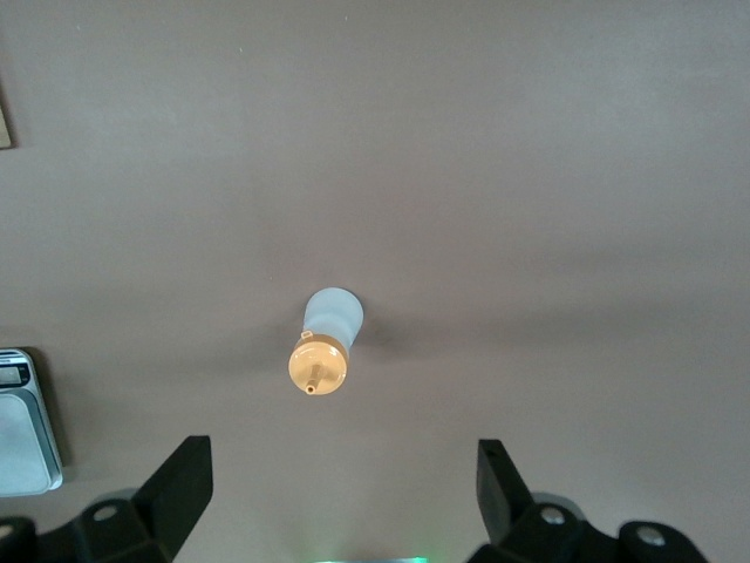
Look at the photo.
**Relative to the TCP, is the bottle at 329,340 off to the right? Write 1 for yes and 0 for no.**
0

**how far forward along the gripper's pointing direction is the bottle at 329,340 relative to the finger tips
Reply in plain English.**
The along-axis distance from the fingertips to the bottle at 329,340 works out to 25.1cm.

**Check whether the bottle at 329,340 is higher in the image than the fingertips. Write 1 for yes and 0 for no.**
1.

